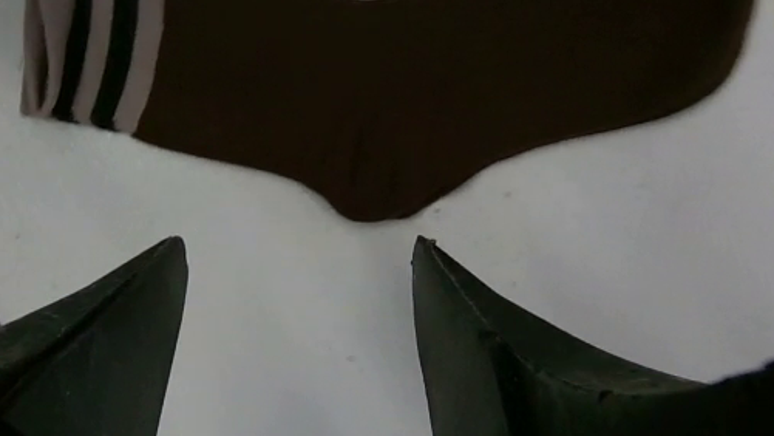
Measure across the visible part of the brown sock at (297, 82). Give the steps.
Physical size ~ 30.2 cm
Opposite edges: (23, 101), (738, 52)
Apparent size = sqrt((738 - 23)**2 + (101 - 52)**2) = 717 px
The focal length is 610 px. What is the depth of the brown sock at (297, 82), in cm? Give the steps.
Distance from the camera = focal length * physical size / apparent size = 610 * 30.2 / 717 = 25.7 cm
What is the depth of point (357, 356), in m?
0.277
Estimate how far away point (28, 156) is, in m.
0.280
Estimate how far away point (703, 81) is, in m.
0.245
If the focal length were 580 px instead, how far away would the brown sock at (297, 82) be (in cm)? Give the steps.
Distance from the camera = focal length * physical size / apparent size = 580 * 30.2 / 717 = 24.4 cm
